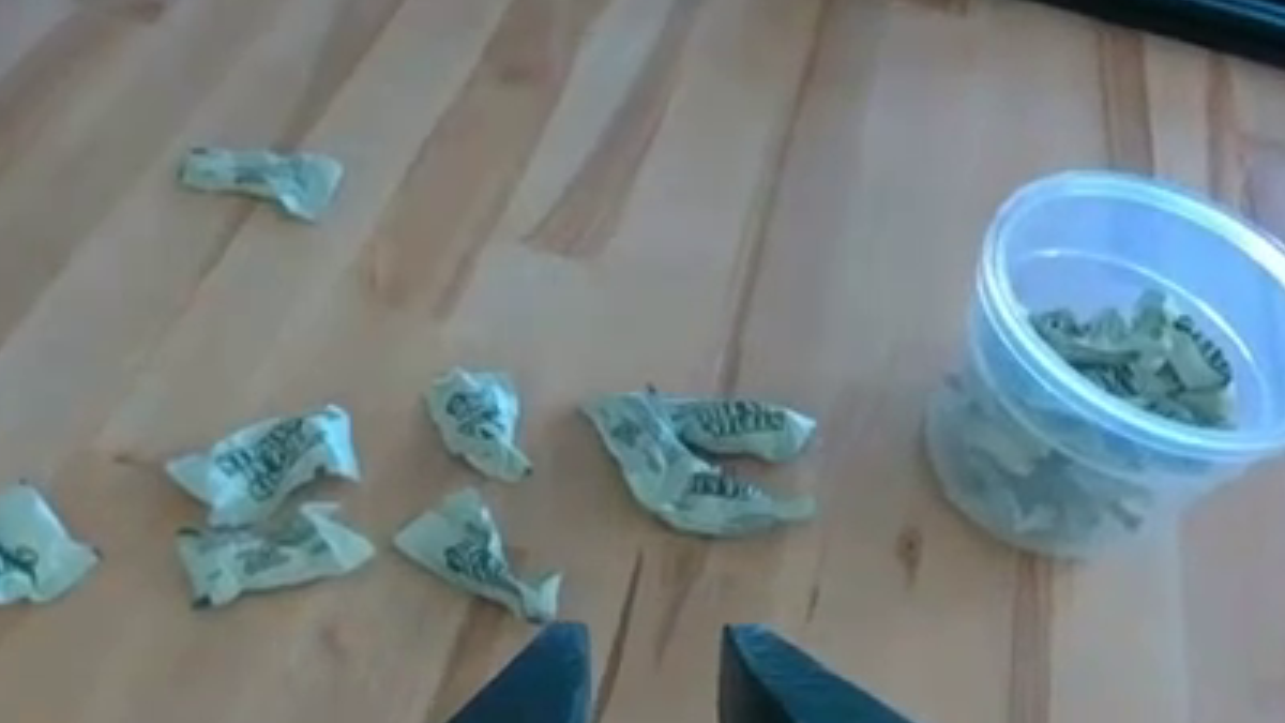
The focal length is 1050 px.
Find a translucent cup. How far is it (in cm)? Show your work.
Location: (1074, 473)
Opposite edges: (1088, 553), (1207, 203)
Apparent size = √((1207 − 1088)² + (553 − 203)²) = 370 px
True size ≈ 11.3 cm
Depth = focal length × true size / apparent size = 1050 × 11.3 / 370 = 32.1 cm
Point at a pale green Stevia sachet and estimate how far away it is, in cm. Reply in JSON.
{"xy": [11, 567], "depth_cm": 29.0}
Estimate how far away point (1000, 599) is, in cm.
33.1
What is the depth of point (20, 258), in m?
0.362
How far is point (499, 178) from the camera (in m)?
0.415
